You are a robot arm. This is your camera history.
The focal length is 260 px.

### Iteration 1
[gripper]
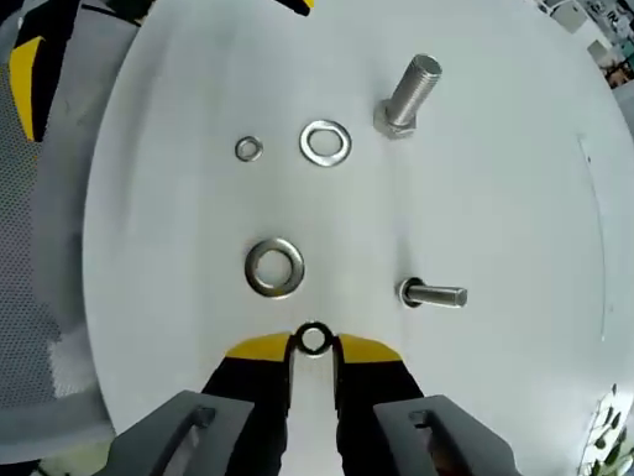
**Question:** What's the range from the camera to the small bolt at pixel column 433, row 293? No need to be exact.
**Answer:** About 12 centimeters from the camera.

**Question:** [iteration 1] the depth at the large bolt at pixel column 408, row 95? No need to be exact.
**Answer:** Estimated at 13 centimeters.

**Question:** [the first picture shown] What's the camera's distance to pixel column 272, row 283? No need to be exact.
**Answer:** I'd estimate 15 centimeters.


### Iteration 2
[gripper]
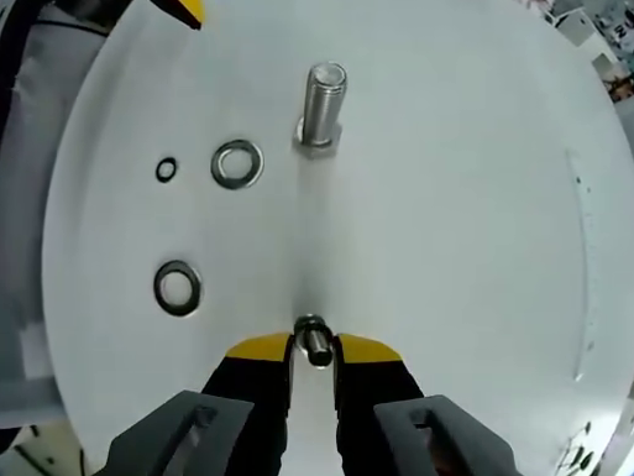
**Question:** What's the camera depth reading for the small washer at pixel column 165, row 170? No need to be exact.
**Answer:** I'd estimate 16 centimeters.

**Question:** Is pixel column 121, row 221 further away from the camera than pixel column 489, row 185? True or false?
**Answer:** false

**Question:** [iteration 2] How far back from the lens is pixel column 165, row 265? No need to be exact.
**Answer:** It's roughly 15 centimeters from the lens.


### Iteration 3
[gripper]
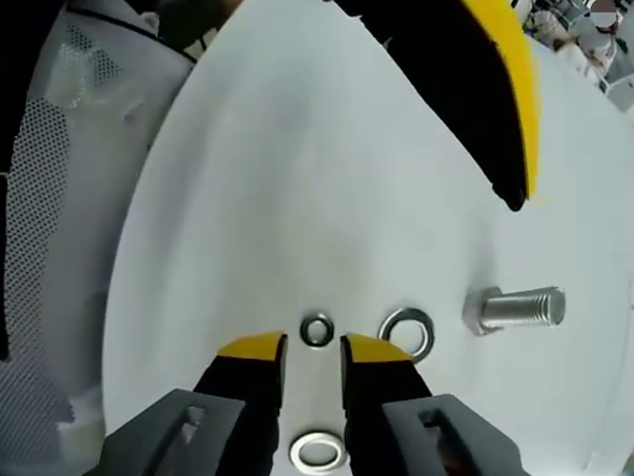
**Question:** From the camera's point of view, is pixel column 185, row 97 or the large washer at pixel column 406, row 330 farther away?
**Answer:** Pixel column 185, row 97 is further.

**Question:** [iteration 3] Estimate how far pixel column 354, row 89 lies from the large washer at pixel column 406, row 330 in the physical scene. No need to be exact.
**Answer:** approx 17 centimeters


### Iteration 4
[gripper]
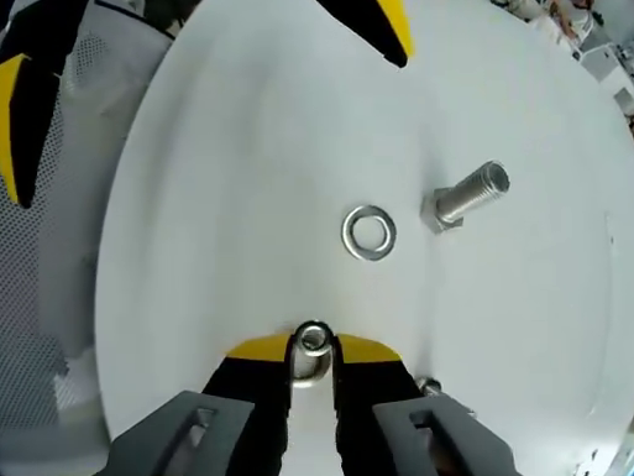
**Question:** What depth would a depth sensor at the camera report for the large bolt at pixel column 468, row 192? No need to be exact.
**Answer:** Roughly 12 centimeters.

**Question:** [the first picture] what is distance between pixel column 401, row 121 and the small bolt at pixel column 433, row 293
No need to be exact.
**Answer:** I'd say 11 centimeters.


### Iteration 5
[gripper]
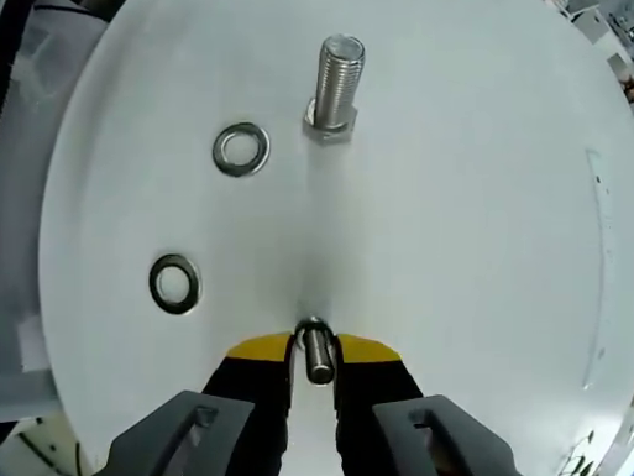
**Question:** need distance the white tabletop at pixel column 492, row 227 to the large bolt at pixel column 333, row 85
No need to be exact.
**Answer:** About 14 centimeters.

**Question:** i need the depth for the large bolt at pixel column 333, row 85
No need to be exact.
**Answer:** It's 10 centimeters away.


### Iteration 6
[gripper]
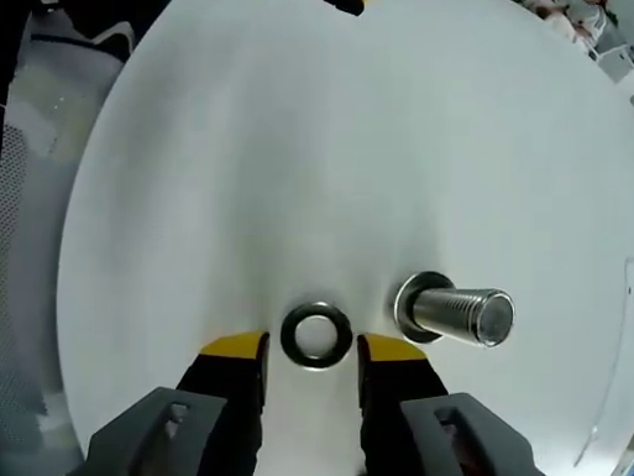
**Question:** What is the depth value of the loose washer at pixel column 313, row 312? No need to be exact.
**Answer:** It's about 13 centimeters away.

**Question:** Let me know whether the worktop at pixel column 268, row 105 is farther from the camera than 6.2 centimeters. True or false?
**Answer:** true

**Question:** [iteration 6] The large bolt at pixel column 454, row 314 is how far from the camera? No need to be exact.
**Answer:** Estimated at 8 centimeters.

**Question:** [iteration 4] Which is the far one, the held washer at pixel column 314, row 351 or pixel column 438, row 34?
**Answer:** I'd go with pixel column 438, row 34.

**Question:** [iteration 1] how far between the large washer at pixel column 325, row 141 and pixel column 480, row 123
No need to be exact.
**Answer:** Around 14 centimeters.

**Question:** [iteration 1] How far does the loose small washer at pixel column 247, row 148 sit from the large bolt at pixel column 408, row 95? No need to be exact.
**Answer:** Straight line: 11 centimeters.

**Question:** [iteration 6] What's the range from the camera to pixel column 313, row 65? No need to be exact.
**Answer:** Roughly 15 centimeters.

